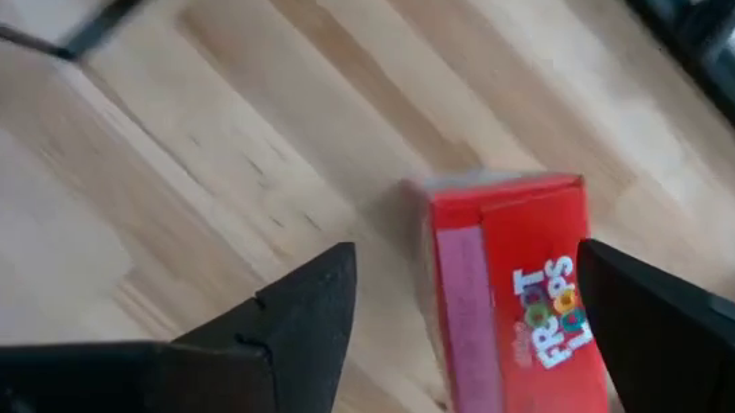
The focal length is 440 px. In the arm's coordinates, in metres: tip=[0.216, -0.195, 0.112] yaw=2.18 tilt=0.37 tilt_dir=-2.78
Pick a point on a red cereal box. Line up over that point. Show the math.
Red cereal box: at (506, 221)
Spot straight below the gripper: (473, 255)
Offset right in the image: about 0.009 m
Offset up in the image: about 0.009 m
Image right, in the arm's axes = (cos(yaw), sin(yaw)) = (cos(2.18), sin(2.18)) = (-0.572, 0.820)
Image up, in the arm's axes = (-sin(yaw), cos(yaw)) = (-0.820, -0.572)
Move = offset right * image right + offset up * image up = 0.009 * (-0.572, 0.820) + 0.009 * (-0.820, -0.572) = (-0.013, 0.002) m
Target = tip + move = (0.216, -0.195) + (-0.013, 0.002) = (0.203, -0.193) m
Distance to move = sqrt((-0.013)^2 + 0.002^2) = 0.013 m
Lined up before the move (within 0.02 m)? 0.013 < 0.02, so yes
